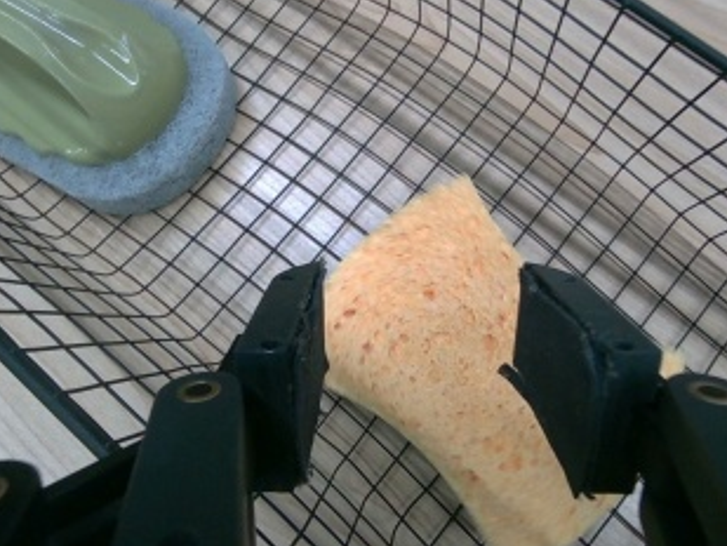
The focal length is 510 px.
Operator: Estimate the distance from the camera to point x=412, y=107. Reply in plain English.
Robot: Its depth is about 193 mm.
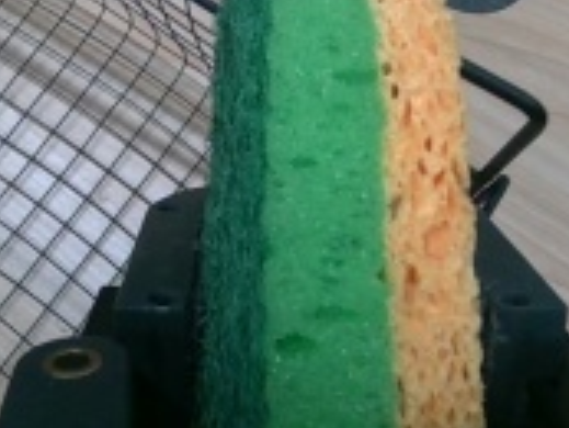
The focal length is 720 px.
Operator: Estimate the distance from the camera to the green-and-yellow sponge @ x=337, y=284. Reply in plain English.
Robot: Its depth is about 67 mm.
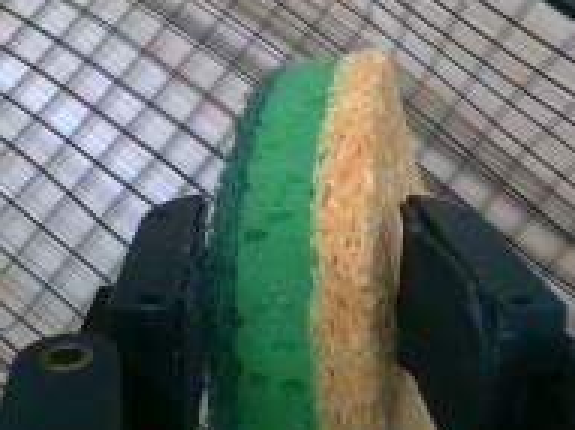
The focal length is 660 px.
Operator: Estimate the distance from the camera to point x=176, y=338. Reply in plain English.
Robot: Its depth is about 73 mm.
